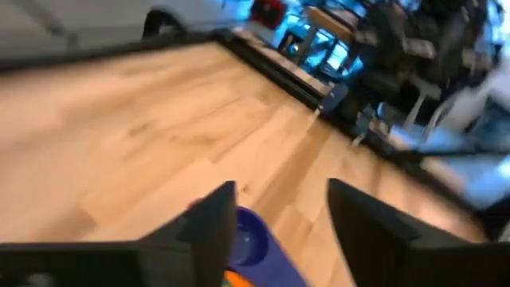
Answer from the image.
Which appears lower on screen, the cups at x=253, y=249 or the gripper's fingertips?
the cups at x=253, y=249

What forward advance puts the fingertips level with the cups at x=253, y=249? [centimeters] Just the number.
7.4

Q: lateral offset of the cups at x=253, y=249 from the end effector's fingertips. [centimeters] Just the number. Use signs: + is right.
-1.3

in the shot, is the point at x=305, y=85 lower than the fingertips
no

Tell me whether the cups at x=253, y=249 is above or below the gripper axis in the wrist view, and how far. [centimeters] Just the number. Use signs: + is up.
-9.6

